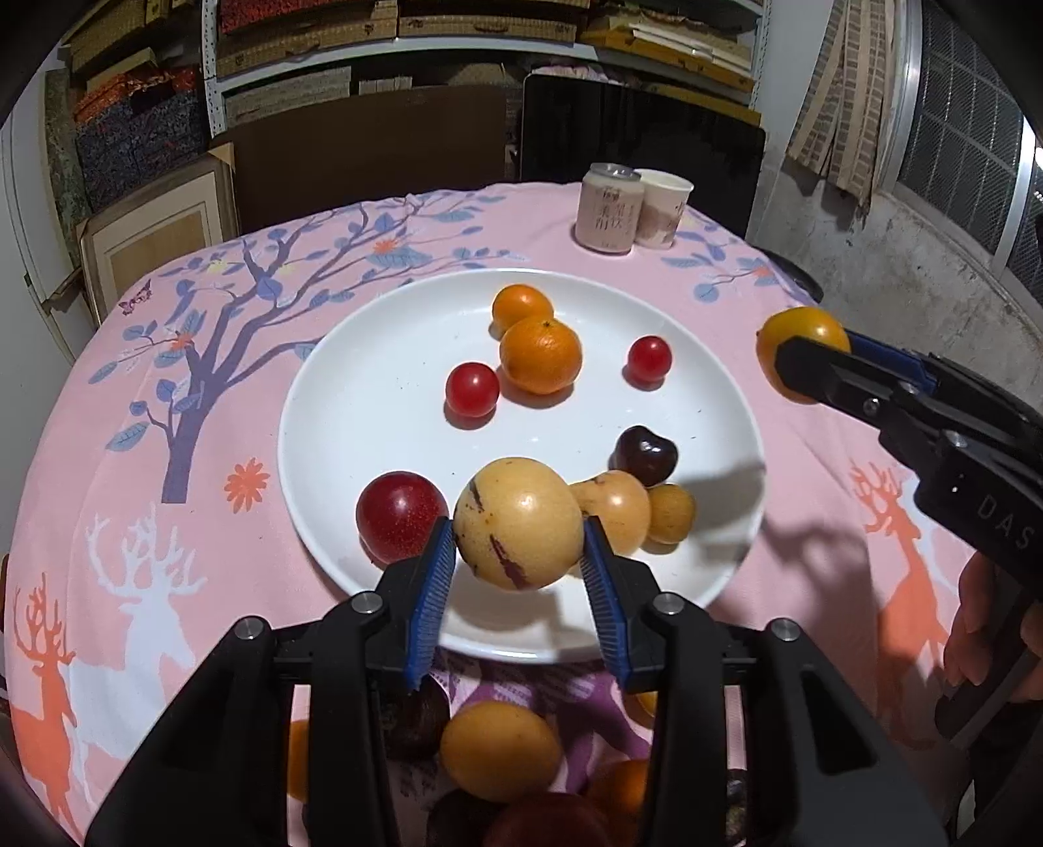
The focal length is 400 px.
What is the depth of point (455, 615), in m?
0.14
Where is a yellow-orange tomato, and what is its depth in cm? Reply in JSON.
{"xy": [519, 301], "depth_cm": 24.8}
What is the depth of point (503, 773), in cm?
9.5
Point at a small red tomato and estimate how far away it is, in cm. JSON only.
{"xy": [472, 386], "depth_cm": 20.8}
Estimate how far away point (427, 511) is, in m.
0.15
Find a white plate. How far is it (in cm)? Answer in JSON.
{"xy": [364, 413], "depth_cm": 21.4}
